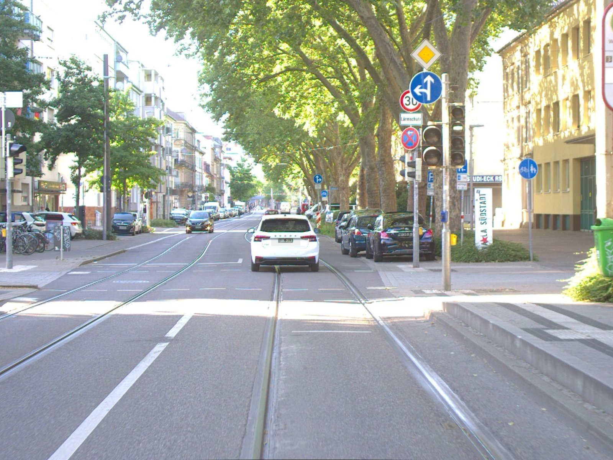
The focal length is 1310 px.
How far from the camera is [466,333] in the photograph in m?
14.9

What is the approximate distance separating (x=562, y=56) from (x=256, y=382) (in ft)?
222

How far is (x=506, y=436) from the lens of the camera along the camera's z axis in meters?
8.98

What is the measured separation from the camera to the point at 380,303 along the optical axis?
2193 cm

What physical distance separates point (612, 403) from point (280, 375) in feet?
14.6

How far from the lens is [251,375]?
1218 centimetres

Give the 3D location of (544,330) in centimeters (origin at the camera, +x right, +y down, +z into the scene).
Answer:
(241, 101, 1327)

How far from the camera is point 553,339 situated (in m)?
12.4

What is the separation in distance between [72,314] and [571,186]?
57630 mm

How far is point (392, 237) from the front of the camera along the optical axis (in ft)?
126

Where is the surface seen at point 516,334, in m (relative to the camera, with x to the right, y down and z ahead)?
(2.05, 1.01, 12.84)

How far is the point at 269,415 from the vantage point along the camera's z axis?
33.1 ft

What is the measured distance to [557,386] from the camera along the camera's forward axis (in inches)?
413

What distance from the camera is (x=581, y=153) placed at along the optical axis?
7231 centimetres

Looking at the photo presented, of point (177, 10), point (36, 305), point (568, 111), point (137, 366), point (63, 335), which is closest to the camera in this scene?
point (137, 366)

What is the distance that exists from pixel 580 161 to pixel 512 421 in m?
66.2

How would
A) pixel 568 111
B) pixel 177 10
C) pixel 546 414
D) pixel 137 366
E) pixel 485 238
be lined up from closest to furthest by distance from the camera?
pixel 546 414 → pixel 137 366 → pixel 485 238 → pixel 177 10 → pixel 568 111

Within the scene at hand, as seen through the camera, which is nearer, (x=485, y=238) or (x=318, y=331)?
(x=318, y=331)

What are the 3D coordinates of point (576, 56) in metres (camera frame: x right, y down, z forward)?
(15.19, -9.68, 73.92)

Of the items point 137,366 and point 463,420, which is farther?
point 137,366

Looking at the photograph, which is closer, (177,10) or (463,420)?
(463,420)

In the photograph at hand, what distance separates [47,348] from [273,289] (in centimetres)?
1078

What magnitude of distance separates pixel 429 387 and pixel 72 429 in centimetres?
366
